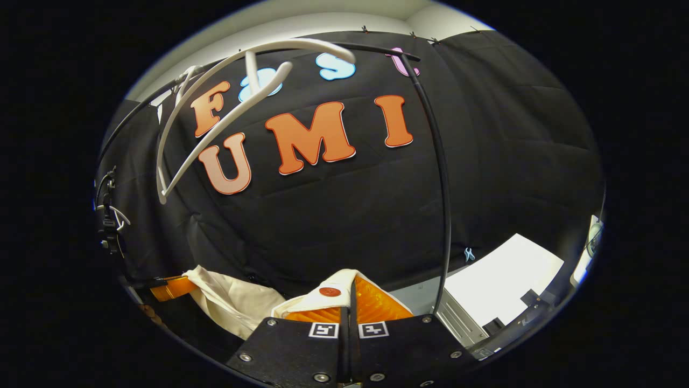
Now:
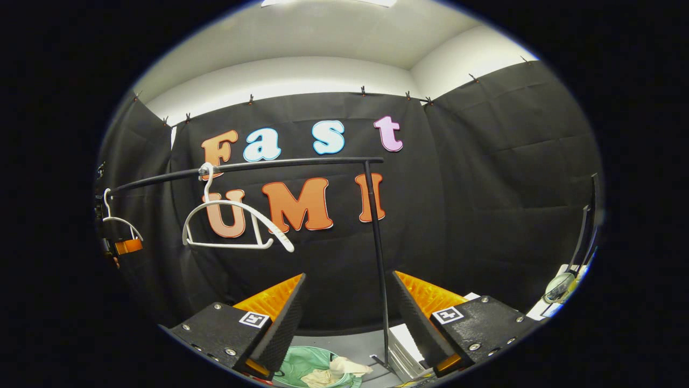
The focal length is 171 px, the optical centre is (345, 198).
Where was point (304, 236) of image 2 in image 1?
[323, 172]
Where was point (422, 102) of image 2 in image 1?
[429, 41]
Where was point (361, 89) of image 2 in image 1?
[363, 28]
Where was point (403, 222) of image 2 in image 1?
[434, 151]
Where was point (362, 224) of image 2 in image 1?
[389, 150]
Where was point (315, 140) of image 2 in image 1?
[321, 68]
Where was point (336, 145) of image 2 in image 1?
[346, 71]
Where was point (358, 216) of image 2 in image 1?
[384, 141]
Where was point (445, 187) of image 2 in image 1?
[470, 118]
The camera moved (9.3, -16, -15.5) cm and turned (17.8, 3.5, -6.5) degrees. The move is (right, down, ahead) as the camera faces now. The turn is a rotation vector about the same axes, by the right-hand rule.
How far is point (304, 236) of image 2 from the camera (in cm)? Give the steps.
In image 1: (323, 172)
Lens distortion: too large to triangulate
Depth ≈ 100.1 cm
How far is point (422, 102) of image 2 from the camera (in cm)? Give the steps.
In image 1: (429, 41)
Lens distortion: too large to triangulate
Depth ≈ 130.2 cm
